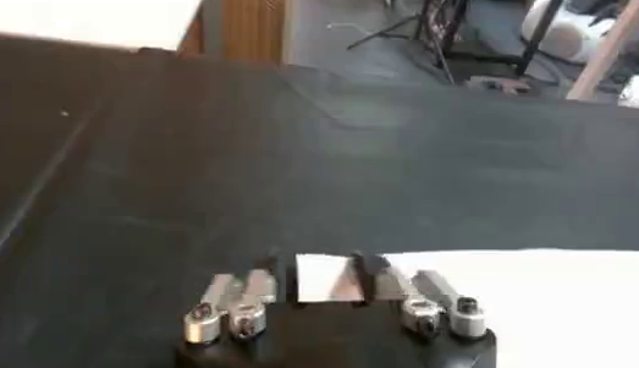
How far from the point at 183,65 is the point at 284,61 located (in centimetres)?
52.6

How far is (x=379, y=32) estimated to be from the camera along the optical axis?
2.472m

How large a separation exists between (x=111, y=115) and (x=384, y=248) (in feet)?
0.749

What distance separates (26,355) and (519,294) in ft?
0.832

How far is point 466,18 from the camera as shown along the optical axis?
9.744ft

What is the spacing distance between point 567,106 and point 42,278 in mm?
472

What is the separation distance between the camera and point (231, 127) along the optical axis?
31.7 cm

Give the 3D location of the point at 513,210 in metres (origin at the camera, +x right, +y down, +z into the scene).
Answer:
(0.140, 0.019, 0.298)

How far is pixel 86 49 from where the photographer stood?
36.3 cm

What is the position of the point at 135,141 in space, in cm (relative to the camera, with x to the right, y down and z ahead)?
(-13.6, -3.2, 29.0)

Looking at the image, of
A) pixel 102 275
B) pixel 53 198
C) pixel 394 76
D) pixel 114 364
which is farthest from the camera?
pixel 394 76

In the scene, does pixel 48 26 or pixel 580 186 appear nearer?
pixel 580 186

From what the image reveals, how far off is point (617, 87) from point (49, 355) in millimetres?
3053

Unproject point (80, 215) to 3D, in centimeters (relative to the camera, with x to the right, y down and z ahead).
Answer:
(-14.5, 1.9, 23.8)

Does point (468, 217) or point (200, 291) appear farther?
point (468, 217)

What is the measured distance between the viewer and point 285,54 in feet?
2.823

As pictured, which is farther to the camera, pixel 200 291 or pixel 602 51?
pixel 602 51

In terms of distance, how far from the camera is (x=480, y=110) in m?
0.390

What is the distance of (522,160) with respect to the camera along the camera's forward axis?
34.3 cm

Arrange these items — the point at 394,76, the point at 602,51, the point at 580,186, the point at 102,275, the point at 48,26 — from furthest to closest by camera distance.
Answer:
1. the point at 394,76
2. the point at 602,51
3. the point at 48,26
4. the point at 580,186
5. the point at 102,275

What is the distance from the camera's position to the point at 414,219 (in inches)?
10.94

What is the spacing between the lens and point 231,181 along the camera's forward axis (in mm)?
277

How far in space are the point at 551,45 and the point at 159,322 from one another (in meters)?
2.970
